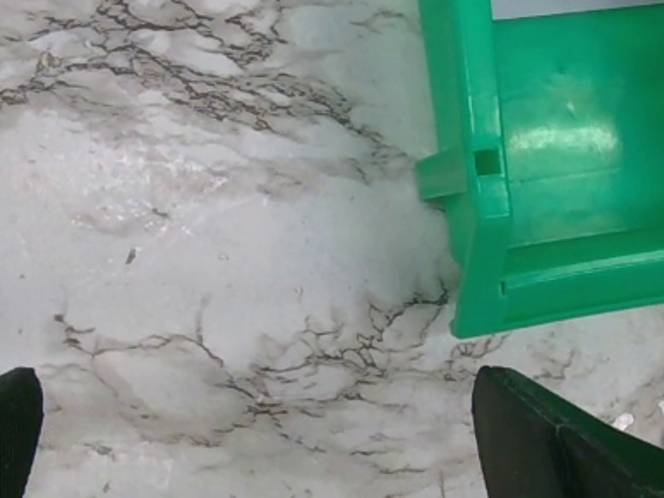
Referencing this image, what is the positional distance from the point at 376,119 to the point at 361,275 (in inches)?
2.32

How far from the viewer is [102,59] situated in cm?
27.5

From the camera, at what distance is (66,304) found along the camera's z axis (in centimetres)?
27.5

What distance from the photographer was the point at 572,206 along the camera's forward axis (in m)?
0.288

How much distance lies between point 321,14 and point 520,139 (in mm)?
88

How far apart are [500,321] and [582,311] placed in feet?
0.098

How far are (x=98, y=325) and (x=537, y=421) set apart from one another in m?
0.201

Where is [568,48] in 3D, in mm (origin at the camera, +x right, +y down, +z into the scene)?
(88, -74, 287)

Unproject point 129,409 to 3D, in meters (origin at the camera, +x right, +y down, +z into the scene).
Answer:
(-0.077, 0.061, 0.277)

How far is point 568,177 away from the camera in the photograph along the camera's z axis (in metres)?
0.288

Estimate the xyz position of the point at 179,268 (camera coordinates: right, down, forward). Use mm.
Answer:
(-58, 8, 278)

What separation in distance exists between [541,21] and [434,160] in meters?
0.081

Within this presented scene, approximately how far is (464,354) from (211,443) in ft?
0.338

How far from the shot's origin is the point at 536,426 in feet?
0.376

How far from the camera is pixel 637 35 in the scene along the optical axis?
0.289 m

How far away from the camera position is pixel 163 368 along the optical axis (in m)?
0.278

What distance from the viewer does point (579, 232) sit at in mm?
288

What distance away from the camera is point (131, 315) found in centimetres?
27.7
